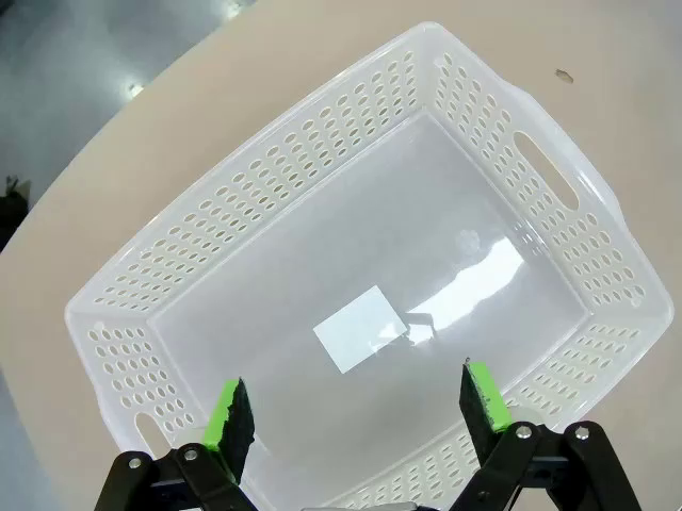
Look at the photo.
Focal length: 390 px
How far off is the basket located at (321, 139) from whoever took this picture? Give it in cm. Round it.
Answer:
Close to 22 centimeters.
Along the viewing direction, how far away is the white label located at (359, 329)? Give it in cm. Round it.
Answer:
Depth: 24 centimeters.
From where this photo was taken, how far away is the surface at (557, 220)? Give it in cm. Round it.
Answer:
Estimated at 21 centimeters.
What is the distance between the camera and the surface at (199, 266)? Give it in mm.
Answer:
I'd say 245 millimeters.
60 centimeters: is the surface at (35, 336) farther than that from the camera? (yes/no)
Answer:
no
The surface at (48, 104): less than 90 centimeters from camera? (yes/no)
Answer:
no
